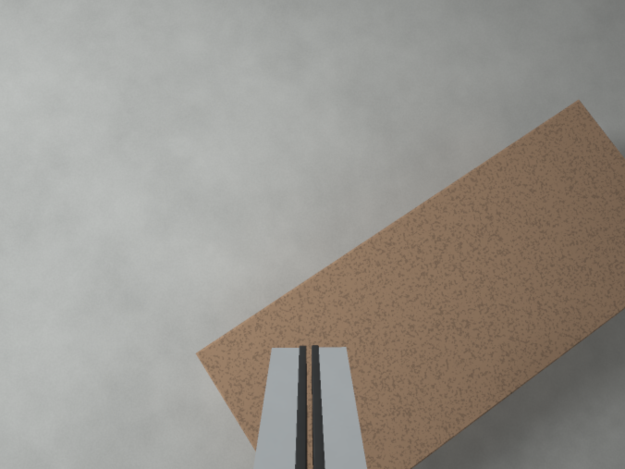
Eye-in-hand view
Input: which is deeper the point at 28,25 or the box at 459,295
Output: The point at 28,25.
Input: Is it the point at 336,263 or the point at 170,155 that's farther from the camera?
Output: The point at 170,155.
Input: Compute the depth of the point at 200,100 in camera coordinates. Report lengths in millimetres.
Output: About 237 millimetres.
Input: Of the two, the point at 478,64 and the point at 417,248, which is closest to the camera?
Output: The point at 417,248.
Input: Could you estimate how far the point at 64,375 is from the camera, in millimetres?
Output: About 210 millimetres.
